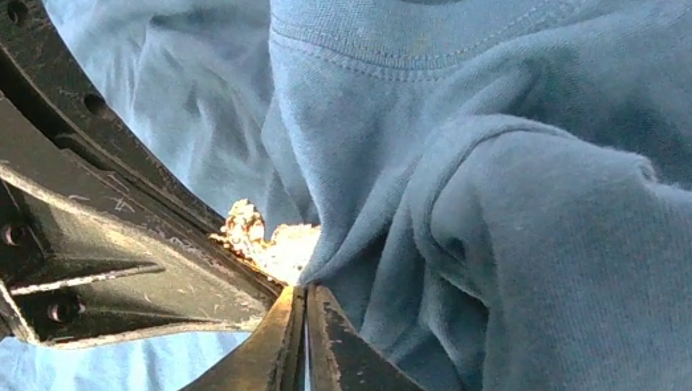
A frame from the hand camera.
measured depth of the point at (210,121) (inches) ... 10.0
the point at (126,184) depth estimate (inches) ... 5.9
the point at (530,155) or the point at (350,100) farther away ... point at (350,100)
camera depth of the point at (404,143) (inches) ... 6.6
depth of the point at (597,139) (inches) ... 5.7
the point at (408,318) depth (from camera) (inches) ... 6.2
